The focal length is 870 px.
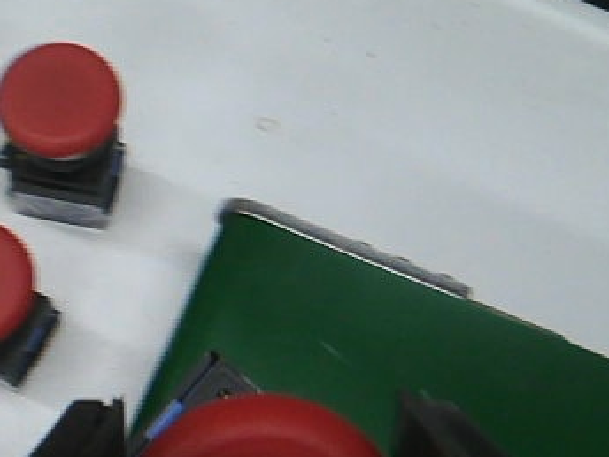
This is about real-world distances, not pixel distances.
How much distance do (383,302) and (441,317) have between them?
0.018 m

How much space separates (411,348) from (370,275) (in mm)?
25

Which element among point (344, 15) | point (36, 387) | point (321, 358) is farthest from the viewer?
point (344, 15)

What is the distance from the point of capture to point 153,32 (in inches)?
14.10

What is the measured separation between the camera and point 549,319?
34.9cm

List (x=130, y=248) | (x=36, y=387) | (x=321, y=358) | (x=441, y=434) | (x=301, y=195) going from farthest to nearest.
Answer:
(x=301, y=195) > (x=130, y=248) > (x=36, y=387) > (x=321, y=358) > (x=441, y=434)

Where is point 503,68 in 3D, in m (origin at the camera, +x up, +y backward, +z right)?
(0.069, -0.386, 0.085)

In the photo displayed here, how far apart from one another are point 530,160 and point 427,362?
14.3 cm

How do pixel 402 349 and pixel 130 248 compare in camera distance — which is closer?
pixel 402 349

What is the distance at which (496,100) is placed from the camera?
379 mm

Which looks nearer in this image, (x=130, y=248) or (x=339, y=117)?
(x=130, y=248)

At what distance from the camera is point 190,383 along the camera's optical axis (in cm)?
19.3

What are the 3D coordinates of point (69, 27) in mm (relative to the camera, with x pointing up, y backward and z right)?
(81, -352, -95)

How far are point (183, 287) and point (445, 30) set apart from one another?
163 mm

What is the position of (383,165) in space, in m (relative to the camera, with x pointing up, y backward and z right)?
(0.025, -0.358, 0.032)

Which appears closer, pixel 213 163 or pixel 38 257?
pixel 38 257

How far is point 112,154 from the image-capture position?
0.294 meters

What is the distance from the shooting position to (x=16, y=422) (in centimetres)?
29.3

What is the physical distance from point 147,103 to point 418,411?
0.261 m

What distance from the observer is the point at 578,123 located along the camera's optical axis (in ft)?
1.257

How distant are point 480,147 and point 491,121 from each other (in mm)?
14

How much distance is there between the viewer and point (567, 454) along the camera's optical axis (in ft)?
0.851

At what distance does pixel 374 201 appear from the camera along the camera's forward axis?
0.352m
